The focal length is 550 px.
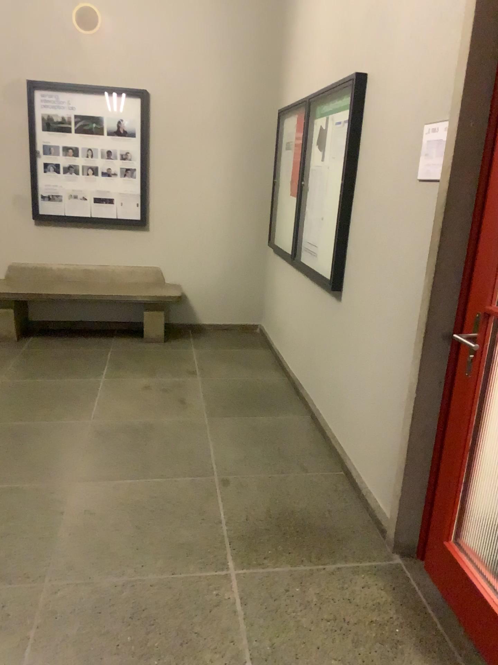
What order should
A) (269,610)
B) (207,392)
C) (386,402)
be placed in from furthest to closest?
(207,392)
(386,402)
(269,610)

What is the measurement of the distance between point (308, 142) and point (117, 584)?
9.81ft

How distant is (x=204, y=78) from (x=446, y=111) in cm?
329

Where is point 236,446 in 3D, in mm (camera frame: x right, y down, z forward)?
(-67, 682, 3078)

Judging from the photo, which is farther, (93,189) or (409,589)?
(93,189)

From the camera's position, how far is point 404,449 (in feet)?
7.09

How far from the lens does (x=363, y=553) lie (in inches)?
88.9

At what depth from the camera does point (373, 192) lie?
2.67 m

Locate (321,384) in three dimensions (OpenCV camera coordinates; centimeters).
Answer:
(46, 37, 341)

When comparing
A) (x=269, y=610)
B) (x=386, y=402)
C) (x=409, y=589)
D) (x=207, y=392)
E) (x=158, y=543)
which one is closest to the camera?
(x=269, y=610)

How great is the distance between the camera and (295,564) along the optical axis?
7.13 feet

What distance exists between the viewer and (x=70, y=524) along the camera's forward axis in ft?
7.64

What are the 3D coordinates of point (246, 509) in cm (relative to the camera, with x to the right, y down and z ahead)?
(-1, 84, 251)

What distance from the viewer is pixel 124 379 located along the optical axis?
12.9ft

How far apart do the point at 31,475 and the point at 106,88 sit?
3.38m

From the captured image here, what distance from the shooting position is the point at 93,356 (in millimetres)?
4348

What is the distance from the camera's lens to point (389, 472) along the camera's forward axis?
7.86 ft

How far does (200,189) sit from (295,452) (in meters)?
2.79

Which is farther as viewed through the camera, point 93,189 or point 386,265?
point 93,189

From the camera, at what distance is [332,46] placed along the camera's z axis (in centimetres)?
333

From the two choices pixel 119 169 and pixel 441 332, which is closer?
pixel 441 332

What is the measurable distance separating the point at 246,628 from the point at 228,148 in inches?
159

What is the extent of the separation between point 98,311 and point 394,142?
3071mm
